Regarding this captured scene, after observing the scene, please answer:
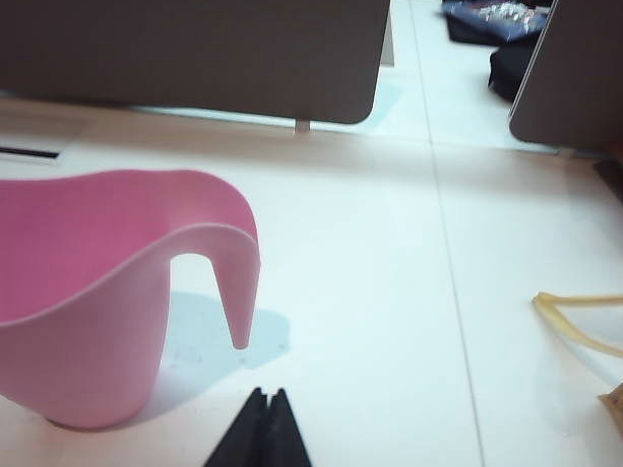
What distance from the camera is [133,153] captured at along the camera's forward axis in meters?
0.651

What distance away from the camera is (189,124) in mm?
715

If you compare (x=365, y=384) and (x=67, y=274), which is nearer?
(x=67, y=274)

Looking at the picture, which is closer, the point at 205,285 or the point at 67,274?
the point at 67,274

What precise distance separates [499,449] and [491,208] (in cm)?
32.1

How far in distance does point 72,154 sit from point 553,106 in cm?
67.0

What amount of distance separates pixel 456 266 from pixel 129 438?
37.1 cm

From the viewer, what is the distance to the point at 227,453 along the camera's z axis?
2.92 inches

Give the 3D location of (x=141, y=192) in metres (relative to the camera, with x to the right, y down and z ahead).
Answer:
(-0.116, -0.028, 0.317)

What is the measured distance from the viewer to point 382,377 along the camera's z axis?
16.70 inches

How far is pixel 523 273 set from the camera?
0.529 metres

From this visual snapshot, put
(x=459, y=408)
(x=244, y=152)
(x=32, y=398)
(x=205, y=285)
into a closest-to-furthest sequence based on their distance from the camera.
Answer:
(x=32, y=398) < (x=459, y=408) < (x=205, y=285) < (x=244, y=152)

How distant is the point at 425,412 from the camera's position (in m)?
0.402

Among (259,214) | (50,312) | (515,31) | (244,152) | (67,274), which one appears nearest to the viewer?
(50,312)

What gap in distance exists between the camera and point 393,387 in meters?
0.417

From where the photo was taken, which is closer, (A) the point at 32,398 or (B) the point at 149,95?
(A) the point at 32,398

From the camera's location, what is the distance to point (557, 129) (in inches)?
26.37

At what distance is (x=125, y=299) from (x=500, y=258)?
43.3 centimetres

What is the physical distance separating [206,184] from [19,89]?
59.0cm

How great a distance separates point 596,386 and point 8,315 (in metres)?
0.496

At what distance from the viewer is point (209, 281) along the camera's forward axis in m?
0.493

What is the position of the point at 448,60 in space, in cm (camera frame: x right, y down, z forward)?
(28.2, -35.6, 94.9)

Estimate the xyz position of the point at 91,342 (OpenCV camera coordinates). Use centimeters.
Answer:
(-12.6, 6.2, 26.7)
